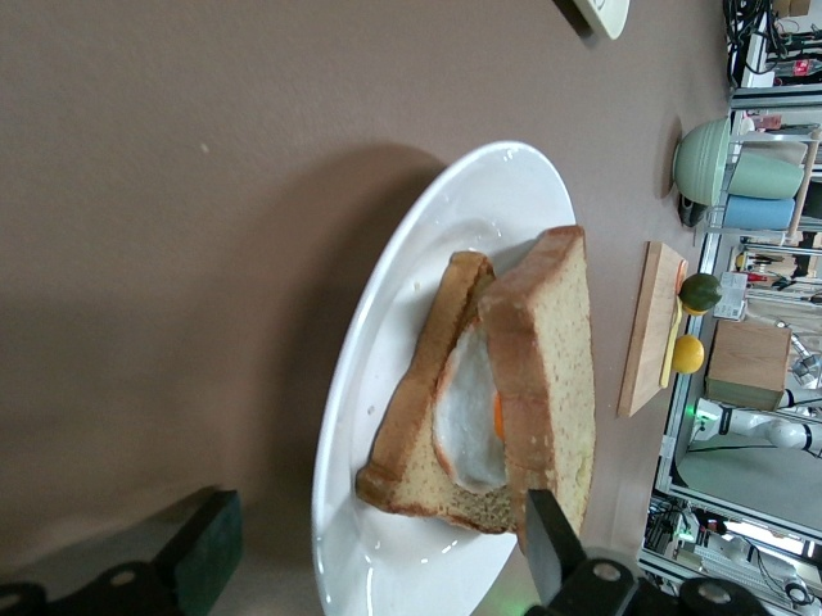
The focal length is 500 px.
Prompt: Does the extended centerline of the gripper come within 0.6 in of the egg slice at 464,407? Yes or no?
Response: No

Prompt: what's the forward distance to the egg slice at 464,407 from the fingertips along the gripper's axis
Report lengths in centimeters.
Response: Approximately 4.4 cm.

